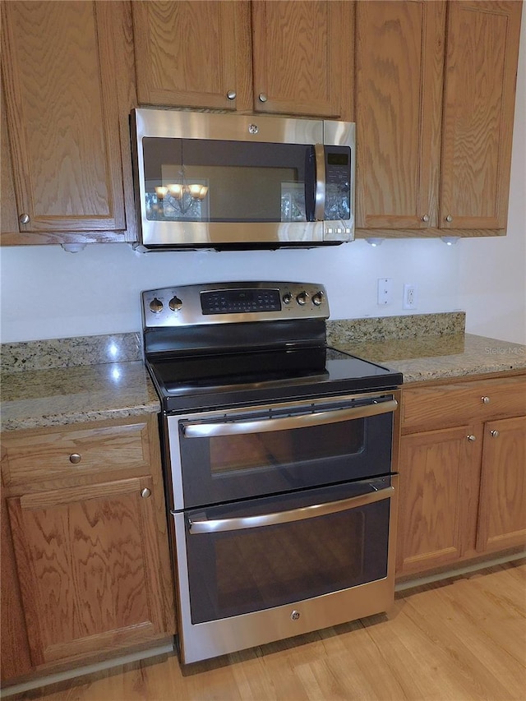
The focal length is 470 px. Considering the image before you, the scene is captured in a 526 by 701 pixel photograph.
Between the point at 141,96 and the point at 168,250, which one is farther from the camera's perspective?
the point at 168,250

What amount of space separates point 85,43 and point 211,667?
6.34 ft

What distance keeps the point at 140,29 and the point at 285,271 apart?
96 centimetres

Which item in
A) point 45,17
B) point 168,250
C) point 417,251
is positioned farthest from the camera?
point 417,251

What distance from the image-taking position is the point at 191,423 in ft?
4.29

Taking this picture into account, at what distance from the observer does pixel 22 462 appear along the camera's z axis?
127cm

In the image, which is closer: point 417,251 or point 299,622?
point 299,622

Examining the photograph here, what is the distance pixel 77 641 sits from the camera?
1.41 metres

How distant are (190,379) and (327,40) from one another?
1.20 meters

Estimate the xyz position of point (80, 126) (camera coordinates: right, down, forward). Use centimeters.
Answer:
(-54, -66, 140)

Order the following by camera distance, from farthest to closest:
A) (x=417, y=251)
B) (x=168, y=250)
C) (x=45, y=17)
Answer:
(x=417, y=251) → (x=168, y=250) → (x=45, y=17)

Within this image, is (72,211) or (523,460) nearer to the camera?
(72,211)

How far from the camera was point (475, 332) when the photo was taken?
234 cm

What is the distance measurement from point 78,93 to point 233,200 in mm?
537

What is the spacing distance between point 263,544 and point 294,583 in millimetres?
196

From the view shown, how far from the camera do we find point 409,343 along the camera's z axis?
204 centimetres

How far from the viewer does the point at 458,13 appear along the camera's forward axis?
170 cm

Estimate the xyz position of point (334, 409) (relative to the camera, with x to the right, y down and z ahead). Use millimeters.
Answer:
(215, 179, 1427)

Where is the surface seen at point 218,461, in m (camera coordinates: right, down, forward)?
(-0.13, 0.32, 1.37)

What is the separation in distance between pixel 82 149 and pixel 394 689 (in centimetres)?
186

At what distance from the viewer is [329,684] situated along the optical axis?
56.1 inches

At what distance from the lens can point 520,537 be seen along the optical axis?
1.88 metres

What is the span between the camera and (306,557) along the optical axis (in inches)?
59.1
